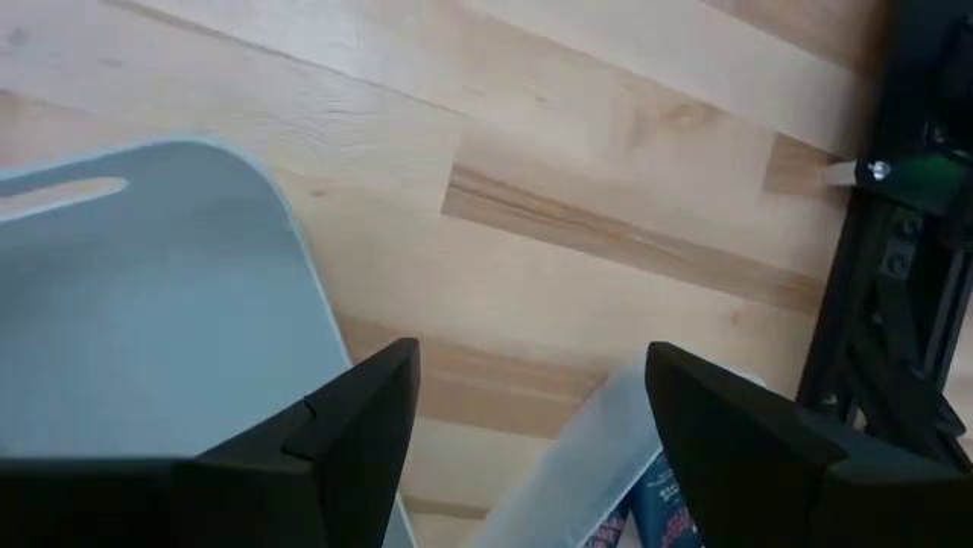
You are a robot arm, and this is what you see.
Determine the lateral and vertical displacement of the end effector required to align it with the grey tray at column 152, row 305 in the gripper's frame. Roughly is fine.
0.14 meters left, 0.02 meters down.
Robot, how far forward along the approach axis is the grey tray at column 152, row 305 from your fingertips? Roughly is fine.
Around 0.08 meters.
